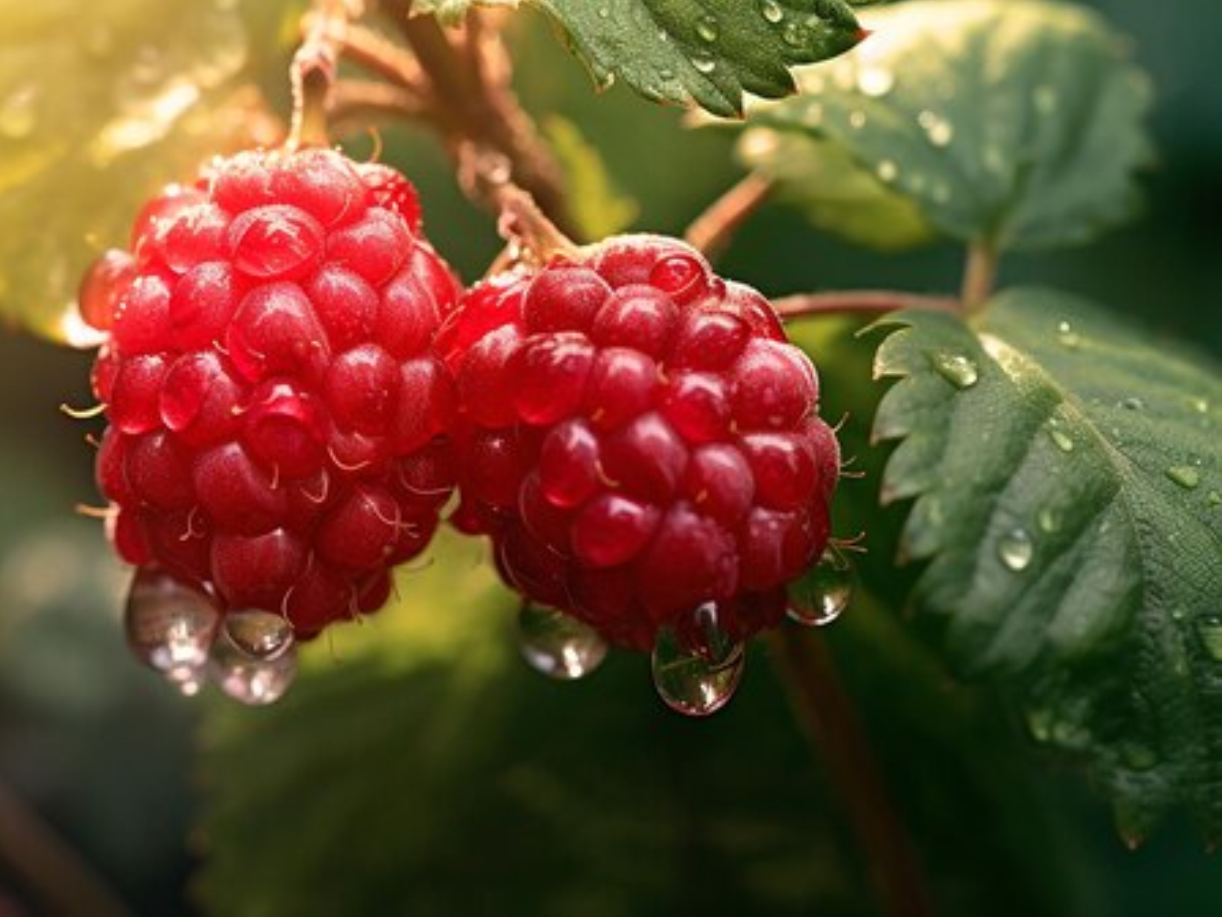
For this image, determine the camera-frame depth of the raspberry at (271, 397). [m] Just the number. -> 0.134
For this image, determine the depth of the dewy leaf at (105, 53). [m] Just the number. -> 0.160
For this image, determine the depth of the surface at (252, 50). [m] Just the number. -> 0.158
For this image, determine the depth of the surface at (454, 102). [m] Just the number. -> 0.162
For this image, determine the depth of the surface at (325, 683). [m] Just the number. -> 0.188
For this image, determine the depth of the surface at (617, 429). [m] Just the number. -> 0.131
